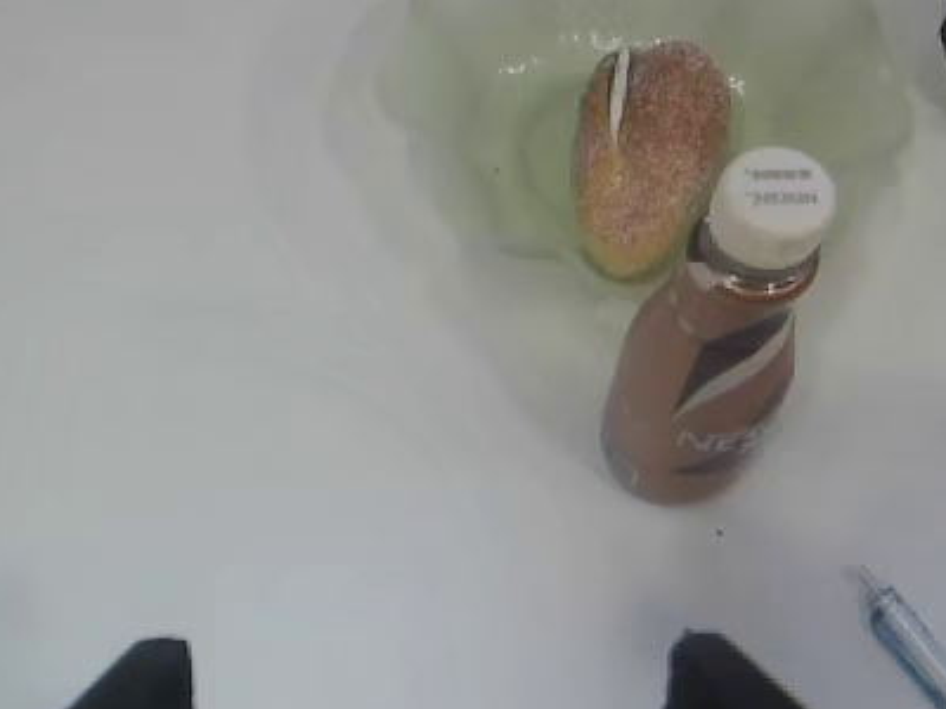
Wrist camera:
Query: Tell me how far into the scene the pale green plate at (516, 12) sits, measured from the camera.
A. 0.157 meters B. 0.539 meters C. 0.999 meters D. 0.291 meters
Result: B
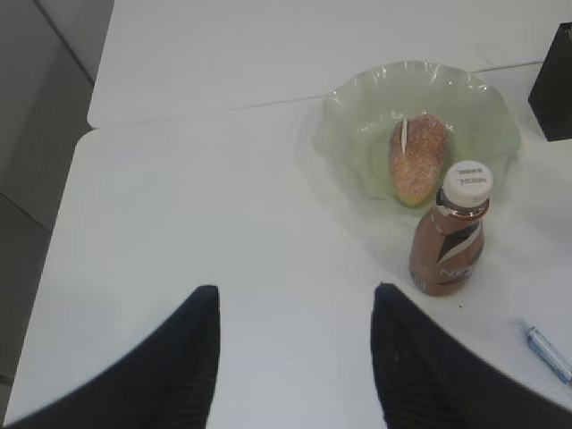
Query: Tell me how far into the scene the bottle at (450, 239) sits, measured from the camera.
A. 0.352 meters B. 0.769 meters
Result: A
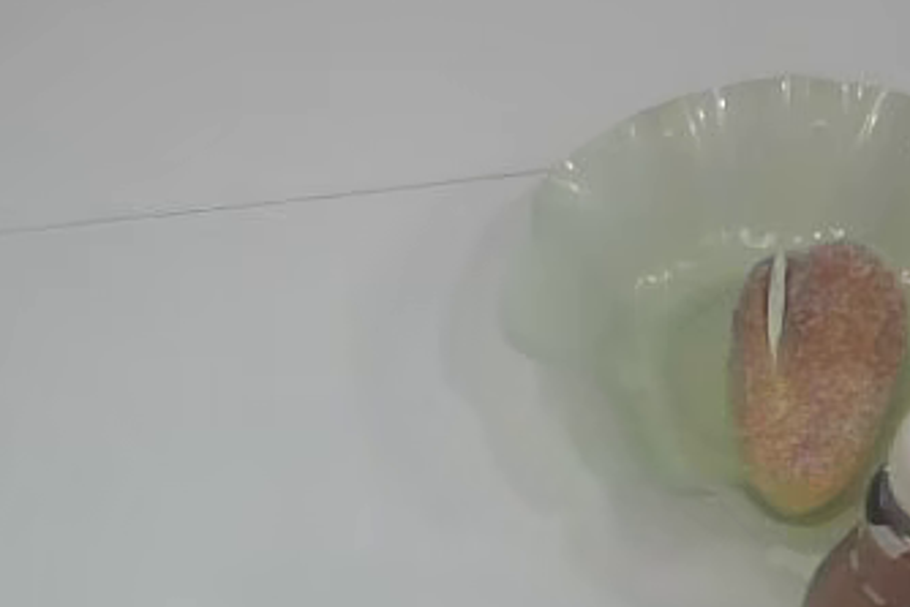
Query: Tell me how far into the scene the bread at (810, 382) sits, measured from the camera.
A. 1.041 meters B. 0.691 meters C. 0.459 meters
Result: C
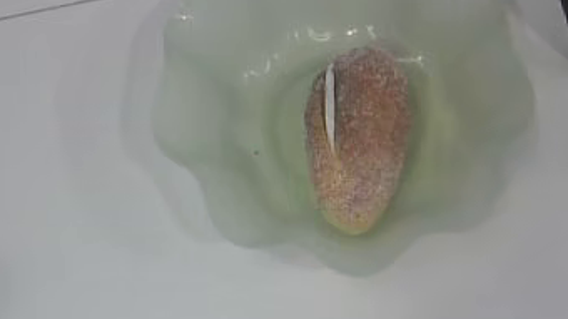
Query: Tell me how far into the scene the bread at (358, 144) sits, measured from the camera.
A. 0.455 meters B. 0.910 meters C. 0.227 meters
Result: A
